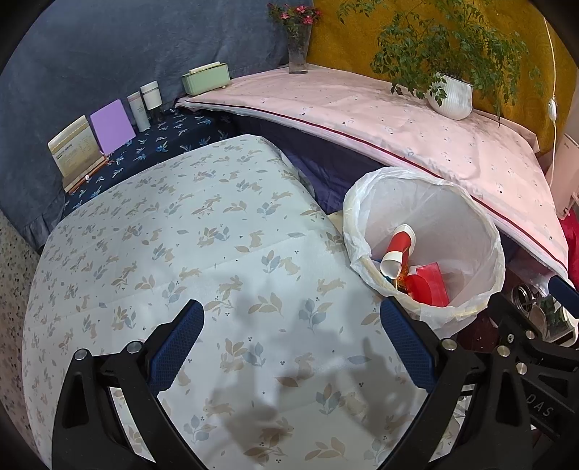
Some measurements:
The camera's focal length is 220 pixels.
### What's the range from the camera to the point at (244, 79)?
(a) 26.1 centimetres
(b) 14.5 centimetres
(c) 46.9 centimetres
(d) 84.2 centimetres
(d)

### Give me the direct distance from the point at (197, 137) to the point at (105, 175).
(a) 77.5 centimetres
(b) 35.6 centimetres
(b)

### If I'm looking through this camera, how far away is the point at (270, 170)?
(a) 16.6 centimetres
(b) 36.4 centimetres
(b)

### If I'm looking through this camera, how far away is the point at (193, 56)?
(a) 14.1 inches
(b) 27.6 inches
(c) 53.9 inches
(b)

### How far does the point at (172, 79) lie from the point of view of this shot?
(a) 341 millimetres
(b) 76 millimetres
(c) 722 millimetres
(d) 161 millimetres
(c)

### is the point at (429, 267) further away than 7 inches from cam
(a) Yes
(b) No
(a)

